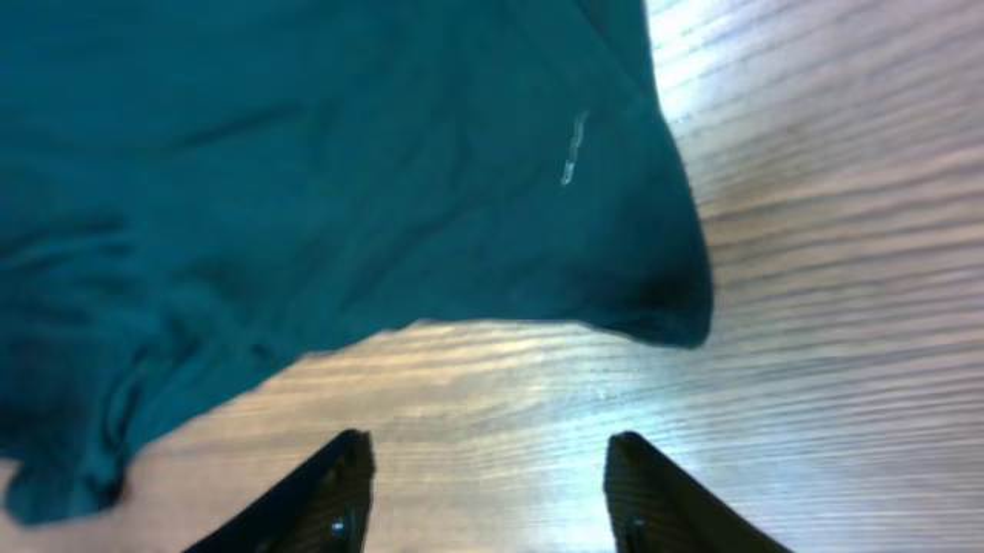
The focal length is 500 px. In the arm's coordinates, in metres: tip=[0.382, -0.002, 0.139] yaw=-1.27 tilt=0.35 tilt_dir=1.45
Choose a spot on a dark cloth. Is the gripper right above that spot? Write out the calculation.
Dark cloth: at (309, 171)
Where the gripper would land: (589, 269)
Error right in the picture ≈ -0.145 m
Error up in the picture ≈ 0.039 m
Picture right, in the arm's axes = (cos(yaw), sin(yaw)) = (cos(-1.27), sin(-1.27)) = (0.296, -0.955)
Picture up, in the arm's axes = (-sin(yaw), cos(yaw)) = (0.955, 0.296)
Move = error right * picture right + error up * picture up = -0.145 * (0.296, -0.955) + 0.039 * (0.955, 0.296) = (-0.006, 0.150) m
New position = tip + move = (0.382, -0.002) + (-0.006, 0.150) = (0.376, 0.148) m
Distance to move = sqrt((-0.006)^2 + 0.150^2) = 0.150 m
Lined up (within 0.02 m)? 0.150 >= 0.02, so no
